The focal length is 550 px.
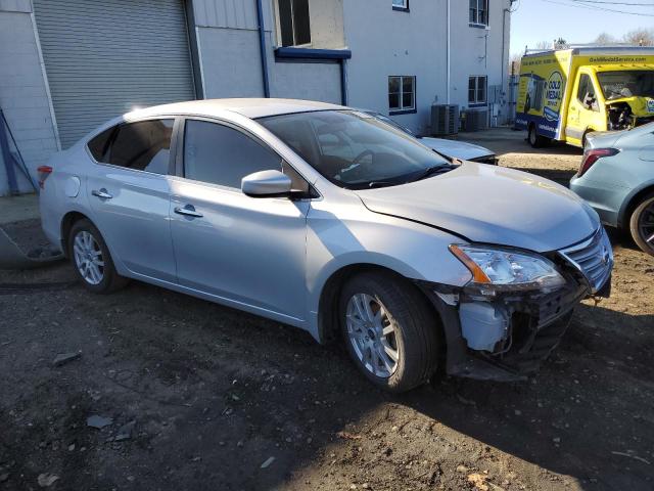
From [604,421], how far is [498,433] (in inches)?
22.6

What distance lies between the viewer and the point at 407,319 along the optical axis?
287 centimetres

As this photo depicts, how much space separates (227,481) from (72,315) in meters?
2.61

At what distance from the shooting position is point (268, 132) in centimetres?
356

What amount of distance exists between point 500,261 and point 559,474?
1016mm

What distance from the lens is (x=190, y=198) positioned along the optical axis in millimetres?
3795

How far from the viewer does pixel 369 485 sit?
2.50 meters

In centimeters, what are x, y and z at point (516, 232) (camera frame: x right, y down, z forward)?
(99, -7, 285)

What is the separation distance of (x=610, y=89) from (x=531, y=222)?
1161cm

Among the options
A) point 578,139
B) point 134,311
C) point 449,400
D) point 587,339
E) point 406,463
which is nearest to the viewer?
point 406,463

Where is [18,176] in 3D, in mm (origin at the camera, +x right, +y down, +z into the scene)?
(-5418, -1213, 9609)

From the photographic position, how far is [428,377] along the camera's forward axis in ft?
9.91

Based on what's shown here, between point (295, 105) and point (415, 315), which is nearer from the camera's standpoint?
point (415, 315)

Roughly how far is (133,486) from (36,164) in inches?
346

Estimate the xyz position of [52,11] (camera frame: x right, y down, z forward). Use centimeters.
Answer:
(-495, -421, 985)

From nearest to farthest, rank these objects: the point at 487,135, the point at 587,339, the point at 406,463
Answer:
the point at 406,463
the point at 587,339
the point at 487,135

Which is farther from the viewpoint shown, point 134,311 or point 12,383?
point 134,311

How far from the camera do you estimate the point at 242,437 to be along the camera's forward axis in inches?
113

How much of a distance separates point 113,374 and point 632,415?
3080 mm

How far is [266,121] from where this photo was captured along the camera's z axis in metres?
3.70

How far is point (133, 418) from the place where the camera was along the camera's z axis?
10.1ft

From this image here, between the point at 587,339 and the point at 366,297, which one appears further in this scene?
the point at 587,339

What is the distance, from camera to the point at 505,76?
25.4 meters
